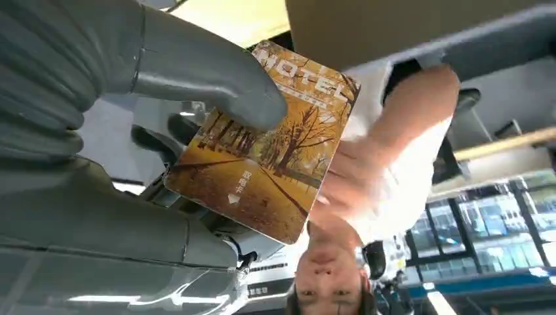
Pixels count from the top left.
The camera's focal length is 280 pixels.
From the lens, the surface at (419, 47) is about 0.16 m away.
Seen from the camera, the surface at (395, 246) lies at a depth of 1.75 m.
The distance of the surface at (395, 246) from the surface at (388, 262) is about 0.11 m.
